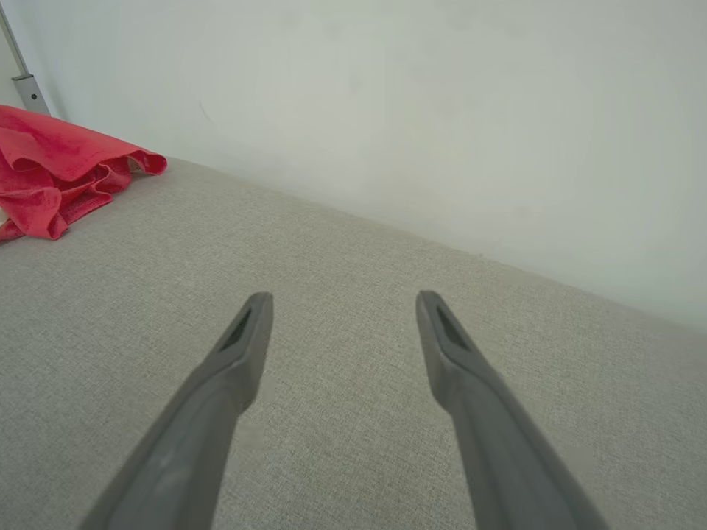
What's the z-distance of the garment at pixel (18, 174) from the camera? That's 357 millimetres.
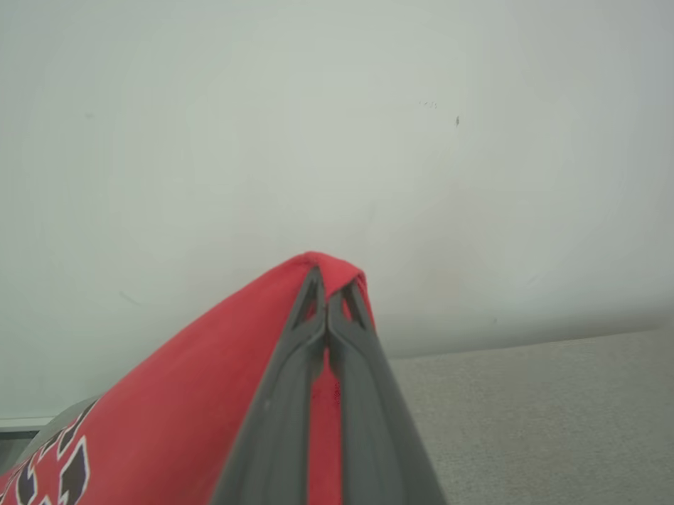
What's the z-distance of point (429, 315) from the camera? That's 506 millimetres.
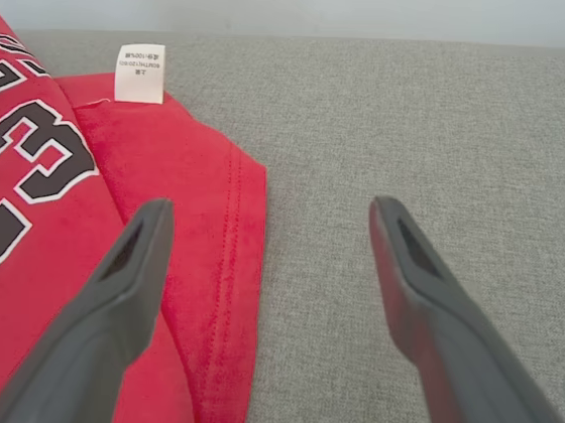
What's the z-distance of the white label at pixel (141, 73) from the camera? That's 250 millimetres.
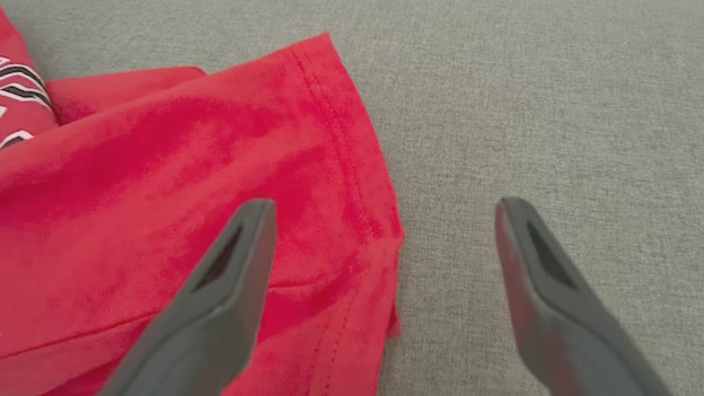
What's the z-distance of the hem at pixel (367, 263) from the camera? That's 170 millimetres.
